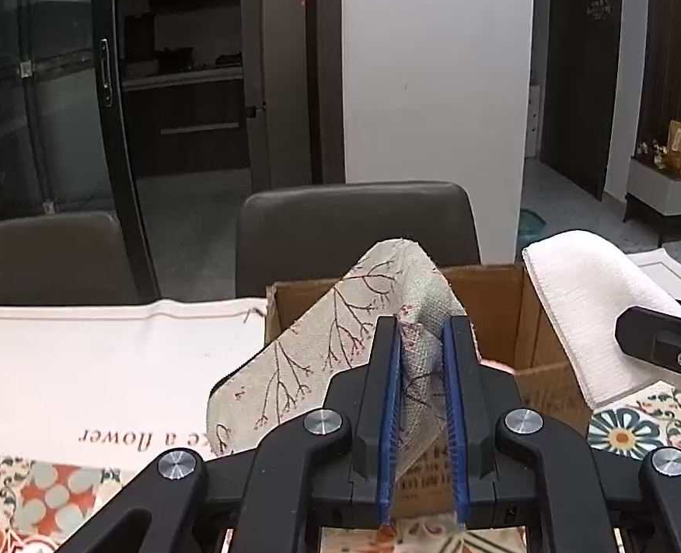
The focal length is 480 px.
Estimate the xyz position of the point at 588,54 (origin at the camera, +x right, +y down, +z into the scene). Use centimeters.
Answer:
(163.0, -145.9, 261.8)

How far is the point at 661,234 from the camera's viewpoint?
2.175 m

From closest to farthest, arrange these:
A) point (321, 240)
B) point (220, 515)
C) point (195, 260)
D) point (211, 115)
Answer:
point (220, 515)
point (321, 240)
point (195, 260)
point (211, 115)

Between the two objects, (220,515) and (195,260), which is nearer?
(220,515)

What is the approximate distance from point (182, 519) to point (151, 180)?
3677 mm

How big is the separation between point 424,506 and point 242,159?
327.4 cm

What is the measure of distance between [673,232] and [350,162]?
193.8 centimetres

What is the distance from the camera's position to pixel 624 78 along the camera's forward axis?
7.450ft

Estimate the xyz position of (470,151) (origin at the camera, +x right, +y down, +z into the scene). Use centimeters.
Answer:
(41.2, -39.8, 144.8)

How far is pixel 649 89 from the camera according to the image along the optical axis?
6.873ft

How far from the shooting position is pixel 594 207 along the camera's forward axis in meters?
2.694

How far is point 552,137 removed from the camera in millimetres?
3306

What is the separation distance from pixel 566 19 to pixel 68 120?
10.644ft

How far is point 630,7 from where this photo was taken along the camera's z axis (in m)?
2.038

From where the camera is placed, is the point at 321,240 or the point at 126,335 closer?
the point at 126,335

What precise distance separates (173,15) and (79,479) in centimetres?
365.5

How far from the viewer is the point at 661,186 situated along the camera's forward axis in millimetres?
2057

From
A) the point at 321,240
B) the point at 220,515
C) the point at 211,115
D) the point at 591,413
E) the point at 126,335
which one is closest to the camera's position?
the point at 220,515

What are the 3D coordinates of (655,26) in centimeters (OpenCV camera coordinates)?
(168.4, -133.0, 191.3)

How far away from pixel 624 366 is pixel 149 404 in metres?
0.483

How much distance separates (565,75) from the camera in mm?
2986

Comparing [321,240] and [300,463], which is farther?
[321,240]

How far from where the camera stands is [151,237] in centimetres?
260.6
